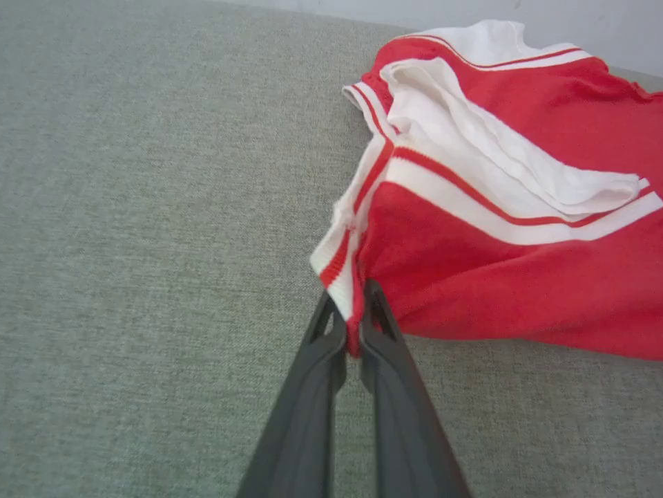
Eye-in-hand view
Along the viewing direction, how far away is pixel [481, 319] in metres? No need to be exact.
approximately 0.12 m
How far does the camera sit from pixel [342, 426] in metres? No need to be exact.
approximately 0.12 m
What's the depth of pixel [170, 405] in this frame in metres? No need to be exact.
approximately 0.12 m
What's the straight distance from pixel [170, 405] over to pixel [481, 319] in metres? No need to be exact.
approximately 0.11 m
